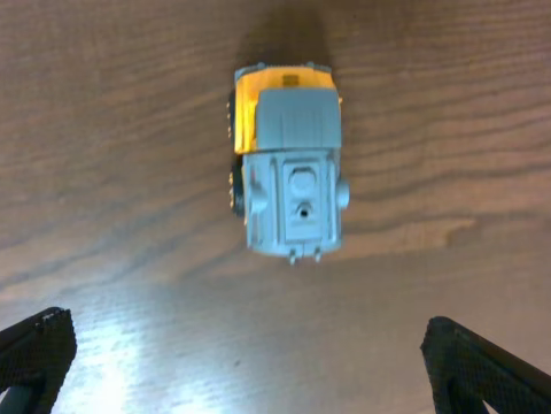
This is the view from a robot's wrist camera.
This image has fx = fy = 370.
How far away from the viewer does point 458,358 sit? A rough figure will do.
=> Approximately 3 inches
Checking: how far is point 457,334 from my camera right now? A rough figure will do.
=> Approximately 3 inches
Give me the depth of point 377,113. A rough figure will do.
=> Approximately 10 inches
